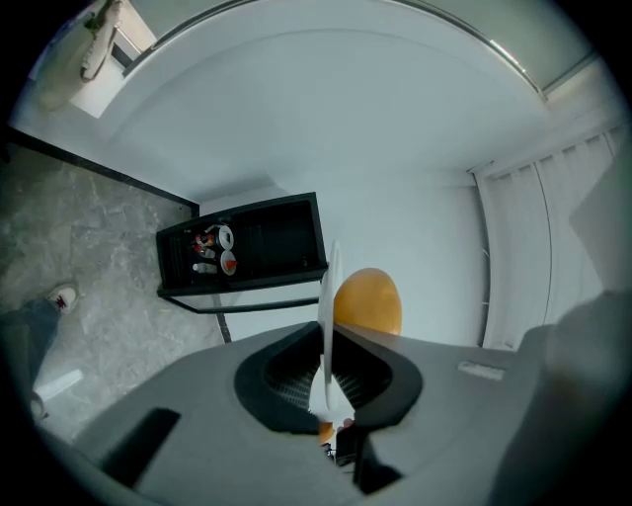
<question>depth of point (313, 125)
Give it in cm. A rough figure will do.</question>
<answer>Estimated at 52 centimetres.</answer>
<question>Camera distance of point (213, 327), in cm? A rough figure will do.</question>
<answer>Close to 99 centimetres.</answer>
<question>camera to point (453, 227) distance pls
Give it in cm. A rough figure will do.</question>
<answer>Approximately 107 centimetres.</answer>
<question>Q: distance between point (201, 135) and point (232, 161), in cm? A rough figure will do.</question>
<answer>approx 23 centimetres</answer>
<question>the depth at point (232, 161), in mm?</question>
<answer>About 646 millimetres from the camera.</answer>
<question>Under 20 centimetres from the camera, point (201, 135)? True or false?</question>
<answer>false</answer>
